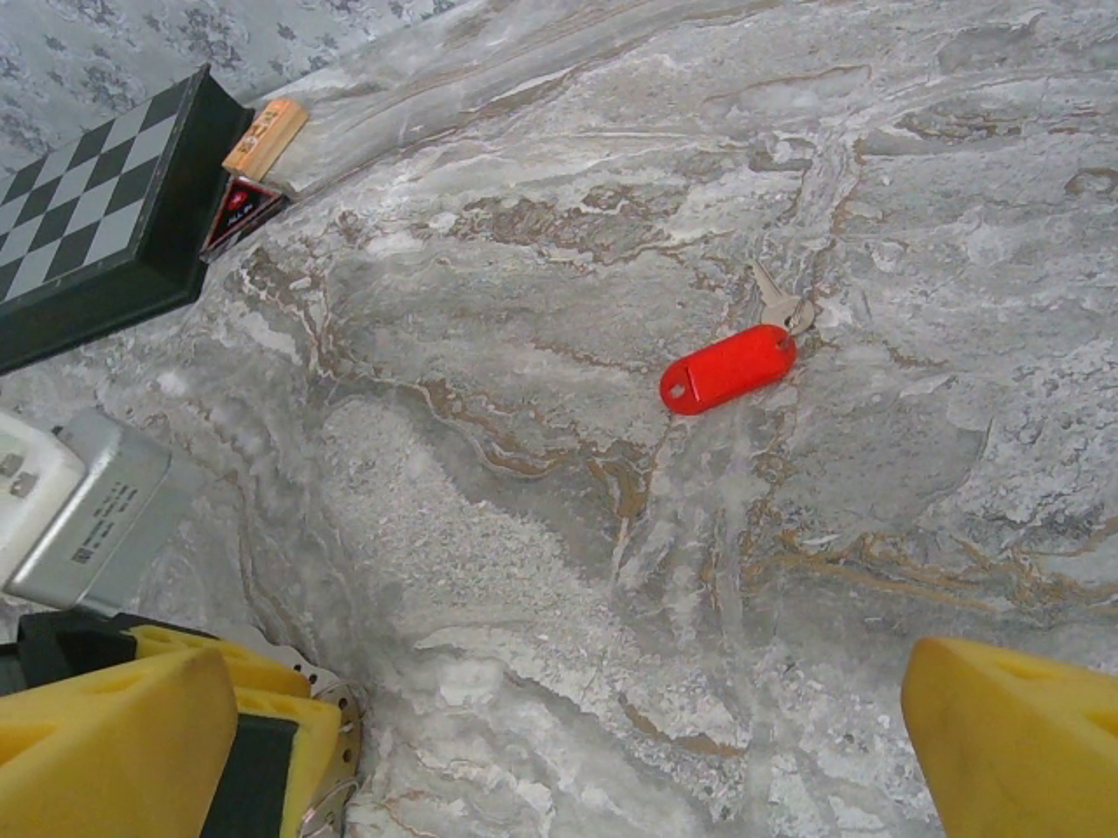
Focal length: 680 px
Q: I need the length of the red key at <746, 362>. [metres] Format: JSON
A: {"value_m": 0.048}
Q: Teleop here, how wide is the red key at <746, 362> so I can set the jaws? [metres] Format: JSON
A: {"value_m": 0.020}
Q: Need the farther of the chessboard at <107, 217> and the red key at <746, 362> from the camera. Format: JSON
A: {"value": "chessboard"}
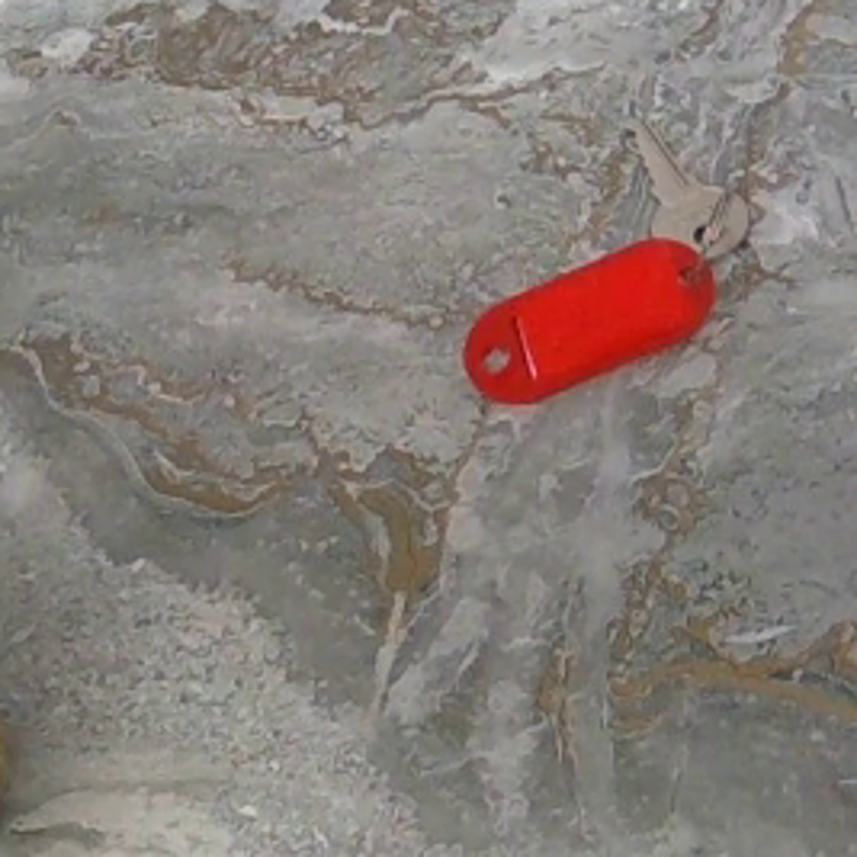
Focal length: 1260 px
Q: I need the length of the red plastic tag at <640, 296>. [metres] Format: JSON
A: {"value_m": 0.048}
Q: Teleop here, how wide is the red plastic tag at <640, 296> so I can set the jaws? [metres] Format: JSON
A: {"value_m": 0.021}
